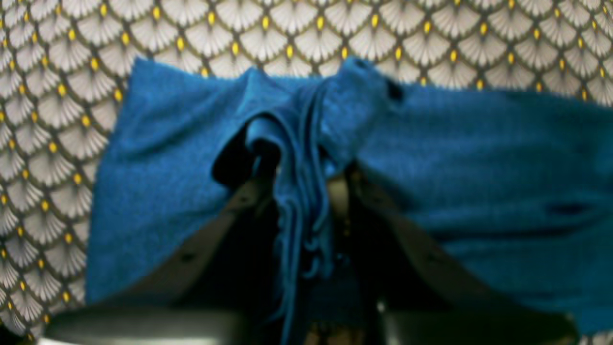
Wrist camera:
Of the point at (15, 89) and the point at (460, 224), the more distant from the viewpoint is the point at (15, 89).
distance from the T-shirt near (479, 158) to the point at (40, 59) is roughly 293 millimetres
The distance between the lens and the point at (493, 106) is 163 millimetres.
